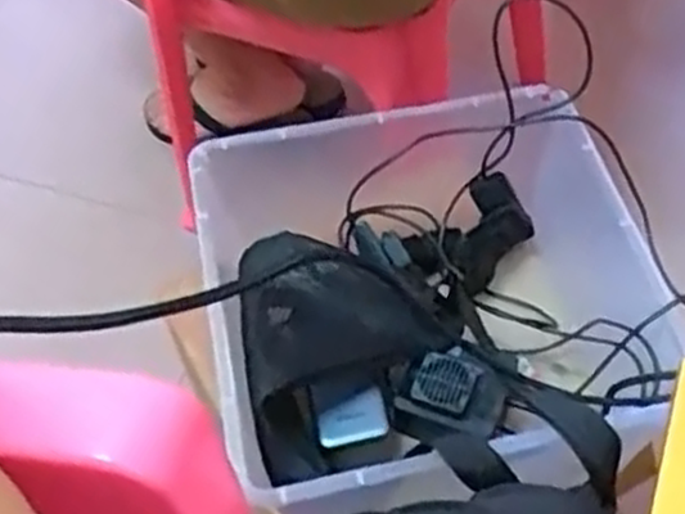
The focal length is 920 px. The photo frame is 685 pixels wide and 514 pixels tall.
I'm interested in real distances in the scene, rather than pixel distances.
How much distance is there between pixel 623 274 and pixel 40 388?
0.45 metres

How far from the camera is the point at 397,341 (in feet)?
2.25

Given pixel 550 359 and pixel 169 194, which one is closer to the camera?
pixel 550 359

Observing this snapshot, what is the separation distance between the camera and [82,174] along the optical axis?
1.51 m

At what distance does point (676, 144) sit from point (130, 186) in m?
0.85

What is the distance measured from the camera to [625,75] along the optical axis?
4.408 ft

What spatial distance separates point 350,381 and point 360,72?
0.34 m

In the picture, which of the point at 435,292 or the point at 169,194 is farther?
the point at 169,194

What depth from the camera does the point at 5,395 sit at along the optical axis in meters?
0.43

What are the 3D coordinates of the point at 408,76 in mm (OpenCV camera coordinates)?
(64, -176, 888)

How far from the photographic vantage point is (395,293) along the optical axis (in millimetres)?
708

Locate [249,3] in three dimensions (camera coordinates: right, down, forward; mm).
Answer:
(-84, -233, 849)

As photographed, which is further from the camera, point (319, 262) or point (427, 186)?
point (427, 186)

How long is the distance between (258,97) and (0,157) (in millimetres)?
615

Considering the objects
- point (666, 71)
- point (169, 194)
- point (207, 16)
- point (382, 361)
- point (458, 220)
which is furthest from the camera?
point (169, 194)

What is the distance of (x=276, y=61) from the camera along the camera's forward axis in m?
1.12

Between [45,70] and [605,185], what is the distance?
1154 mm

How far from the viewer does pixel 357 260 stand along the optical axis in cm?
72.2

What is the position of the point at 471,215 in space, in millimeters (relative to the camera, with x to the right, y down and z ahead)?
(111, -36, 782)

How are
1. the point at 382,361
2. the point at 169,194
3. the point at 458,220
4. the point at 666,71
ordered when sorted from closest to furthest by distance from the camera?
the point at 382,361 → the point at 458,220 → the point at 666,71 → the point at 169,194

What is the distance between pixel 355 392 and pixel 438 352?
2.70 inches

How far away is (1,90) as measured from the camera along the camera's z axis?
155.1 centimetres

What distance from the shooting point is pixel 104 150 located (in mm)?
1522
